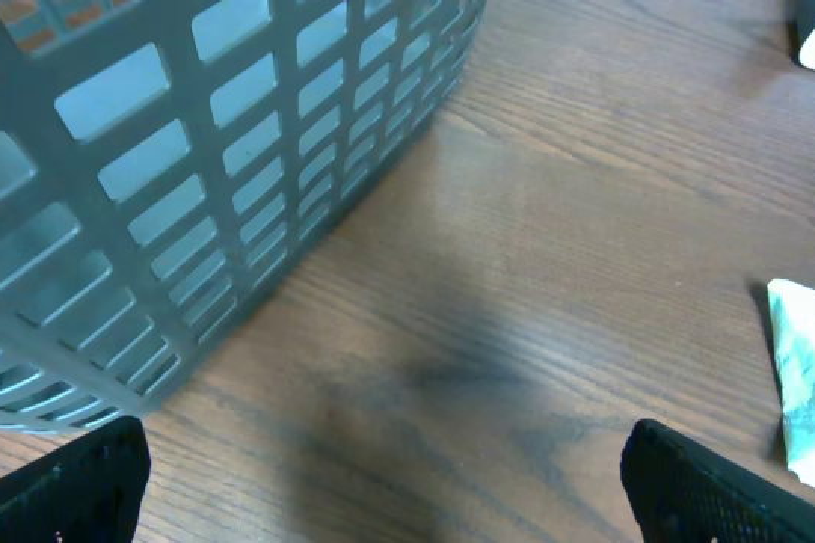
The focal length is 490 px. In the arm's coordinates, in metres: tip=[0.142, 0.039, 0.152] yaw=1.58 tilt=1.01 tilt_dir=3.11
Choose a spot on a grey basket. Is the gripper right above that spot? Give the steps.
Grey basket: pixel (65, 323)
Where the gripper would land: (355, 518)
Gap right in the image ≈ -0.088 m
Gap up in the image ≈ 0.038 m
Image right, in the arm's axes = (cos(yaw), sin(yaw)) = (cos(1.58), sin(1.58)) = (-0.009, 1.000)
Image up, in the arm's axes = (-sin(yaw), cos(yaw)) = (-1.000, -0.009)
Move = gap right · image right + gap up · image up = -0.088 · (-0.009, 1.000) + 0.038 · (-1.000, -0.009) = (-0.037, -0.088) m
New position = tip + move = (0.142, 0.039) + (-0.037, -0.088) = (0.105, -0.049) m
Length of the move = √((-0.037)² + (-0.088)²) = 0.095 m
Lined up (within 0.02 m)? 0.095 ≥ 0.02, so no
